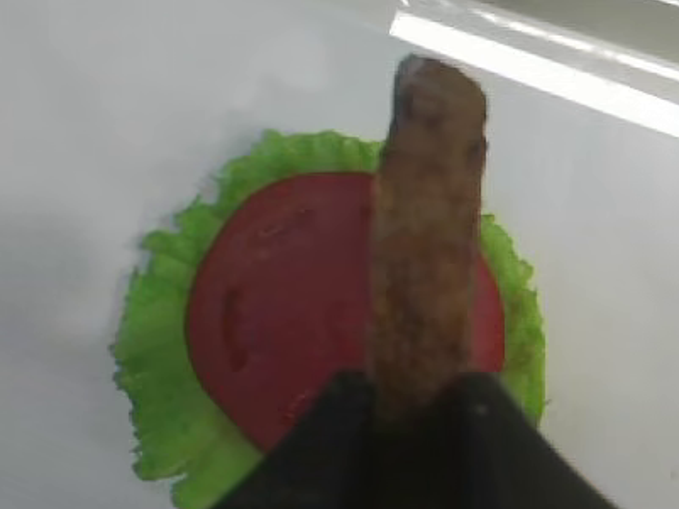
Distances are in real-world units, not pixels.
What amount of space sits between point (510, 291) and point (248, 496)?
0.501ft

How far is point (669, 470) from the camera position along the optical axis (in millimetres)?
237

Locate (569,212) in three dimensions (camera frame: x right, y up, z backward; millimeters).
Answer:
(68, 13, -239)

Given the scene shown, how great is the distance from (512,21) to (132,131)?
0.389 feet

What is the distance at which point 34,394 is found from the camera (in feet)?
0.88

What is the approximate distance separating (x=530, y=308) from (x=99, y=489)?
0.476 ft

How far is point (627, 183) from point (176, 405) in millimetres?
145

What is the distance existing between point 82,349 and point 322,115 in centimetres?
10.3

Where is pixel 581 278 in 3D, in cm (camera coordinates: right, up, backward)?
(7.2, -0.7, -23.9)

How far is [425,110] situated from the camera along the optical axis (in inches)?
4.60

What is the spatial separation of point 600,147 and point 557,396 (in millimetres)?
75

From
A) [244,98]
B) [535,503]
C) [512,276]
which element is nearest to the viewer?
[535,503]

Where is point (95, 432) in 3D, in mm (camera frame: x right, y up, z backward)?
(-75, -55, -265)

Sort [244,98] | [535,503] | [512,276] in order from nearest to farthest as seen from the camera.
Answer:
1. [535,503]
2. [512,276]
3. [244,98]

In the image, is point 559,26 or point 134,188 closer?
point 559,26

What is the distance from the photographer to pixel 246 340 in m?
0.23

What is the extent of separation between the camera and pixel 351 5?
0.813 ft

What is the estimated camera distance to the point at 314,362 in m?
0.23

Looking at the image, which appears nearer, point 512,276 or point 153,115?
point 512,276

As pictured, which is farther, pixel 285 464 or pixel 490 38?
pixel 490 38

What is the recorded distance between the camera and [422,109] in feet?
0.38

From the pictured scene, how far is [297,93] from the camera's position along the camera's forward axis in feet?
0.82

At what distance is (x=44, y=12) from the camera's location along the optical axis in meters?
0.26
